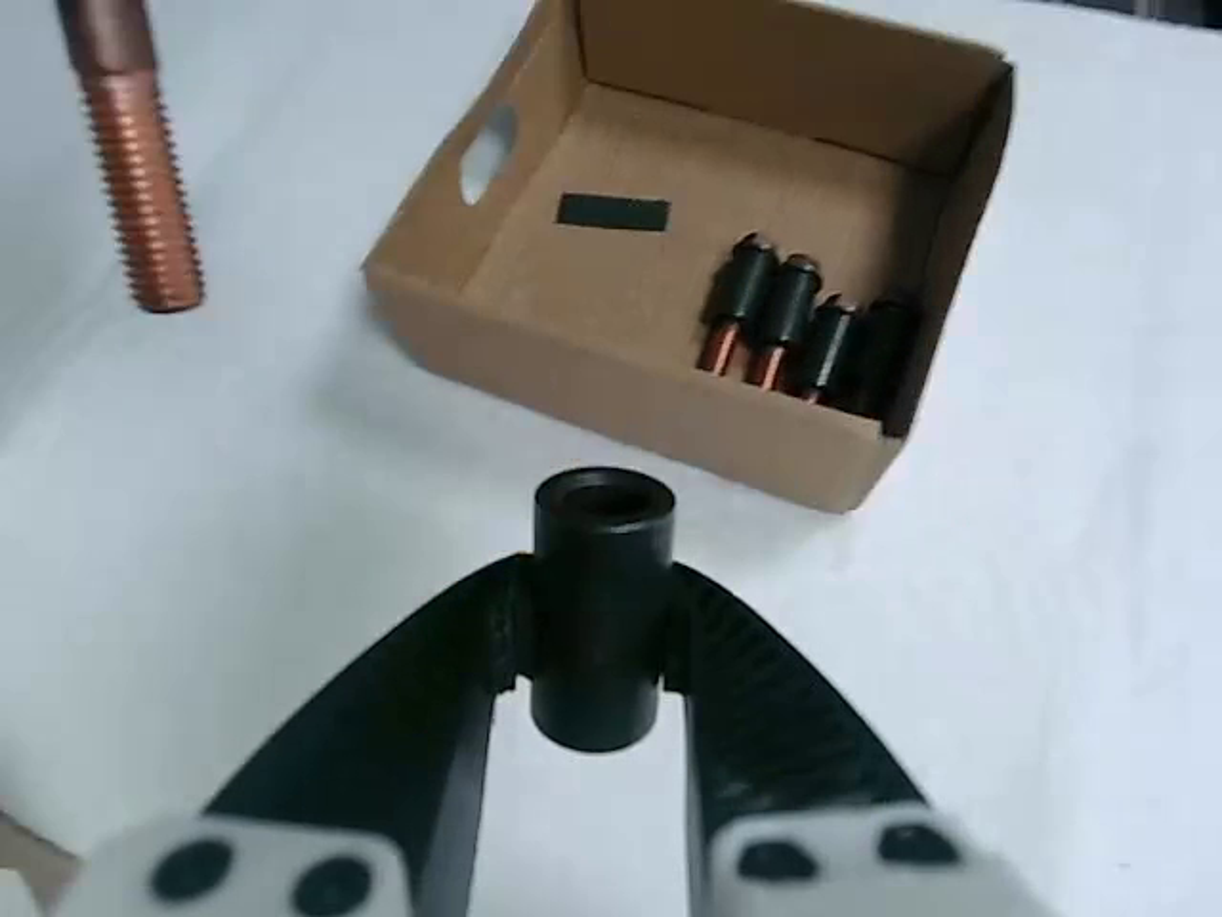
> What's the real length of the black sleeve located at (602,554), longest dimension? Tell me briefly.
Probably 4.5 cm.
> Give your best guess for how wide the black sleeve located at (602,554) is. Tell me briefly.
The black sleeve located at (602,554): about 2.2 cm.
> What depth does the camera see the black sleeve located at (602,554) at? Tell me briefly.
Estimated at 12.4 cm.
